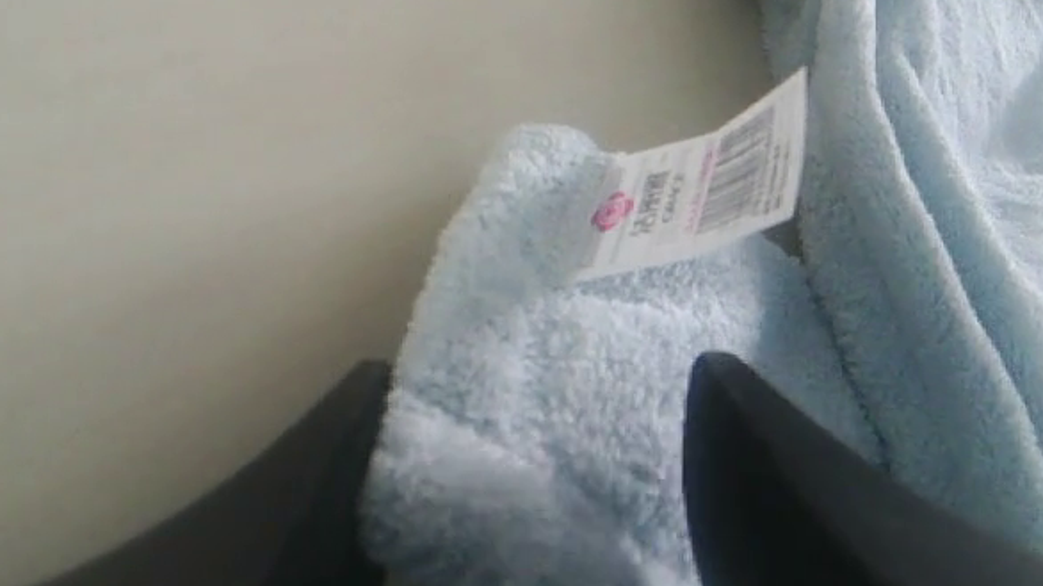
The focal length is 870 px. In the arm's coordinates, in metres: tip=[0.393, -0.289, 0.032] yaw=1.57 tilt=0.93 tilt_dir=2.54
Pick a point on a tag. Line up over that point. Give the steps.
Tag: at (700, 184)
Spot straight below the gripper: (556, 460)
Gap right in the picture ≈ 0.025 m
Gap up in the picture ≈ 0.046 m
Picture right, in the arm's axes = (cos(yaw), sin(yaw)) = (cos(1.57), sin(1.57)) = (0.001, 1.000)
Picture up, in the arm's axes = (-sin(yaw), cos(yaw)) = (-1.000, 0.001)
Move = gap right × picture right + gap up × picture up = 0.025 × (0.001, 1.000) + 0.046 × (-1.000, 0.001) = (-0.046, 0.025) m
Goal = tip + move = (0.393, -0.289) + (-0.046, 0.025) = (0.347, -0.264) m
Length of the move = √((-0.046)² + 0.025²) = 0.052 m
Lined up before moving (within 0.02 m)? 0.052 ≥ 0.02, so no
